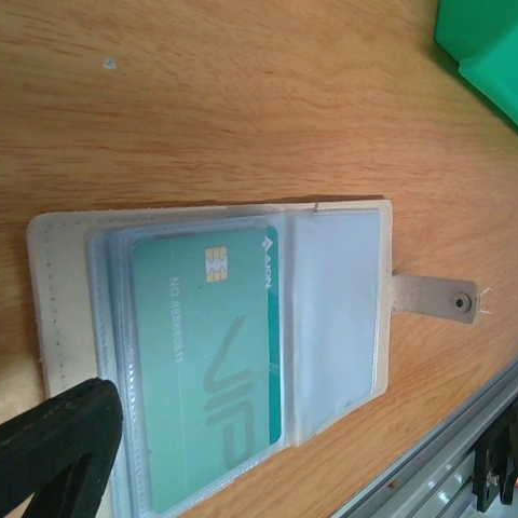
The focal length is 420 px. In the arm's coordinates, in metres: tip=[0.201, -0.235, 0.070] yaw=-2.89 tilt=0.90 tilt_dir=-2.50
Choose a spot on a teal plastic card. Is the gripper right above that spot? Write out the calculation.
Teal plastic card: at (206, 296)
Going straight down, the gripper lands at: (182, 345)
Error right in the picture ≈ 0.009 m
Error up in the picture ≈ 0.014 m
Picture right, in the arm's axes = (cos(yaw), sin(yaw)) = (cos(-2.89), sin(-2.89)) = (-0.969, -0.249)
Picture up, in the arm's axes = (-sin(yaw), cos(yaw)) = (0.249, -0.969)
Move = error right × picture right + error up × picture up = 0.009 × (-0.969, -0.249) + 0.014 × (0.249, -0.969) = (-0.005, -0.016) m
Goal = tip + move = (0.201, -0.235) + (-0.005, -0.016) = (0.196, -0.251) m
Length of the move = √((-0.005)² + (-0.016)²) = 0.017 m
Lined up (within 0.02 m)? 0.017 < 0.02, so yes
